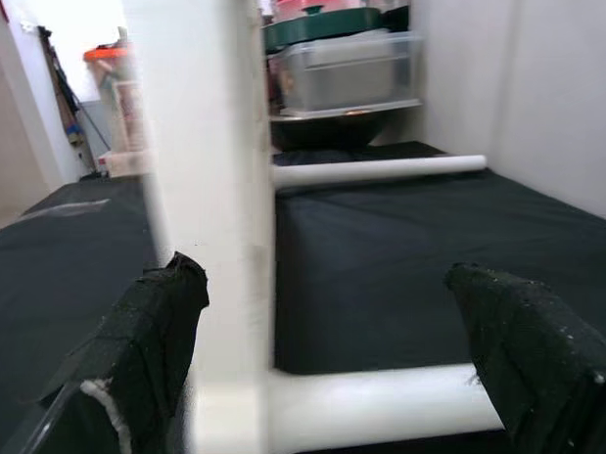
Looking at this photo, what's the depth of the corner post at column 216, row 241? Tell me briefly. Around 16.0 centimetres.
Tell me the distance between point column 332, row 385 and the corner post at column 216, row 241. Tell me briefly. Roughly 11.3 centimetres.
Which sits in front relative to the camera, point column 384, row 42 or point column 183, row 328? Answer in a sentence. The closer one is point column 183, row 328.
Which lies at a shorter distance from the camera: point column 349, row 65 or point column 287, row 419? Answer in a sentence. Pretty sure it's point column 287, row 419.
I want the one farther from the camera, point column 332, row 385 or point column 119, row 376. Answer in a sentence. The more distant is point column 332, row 385.
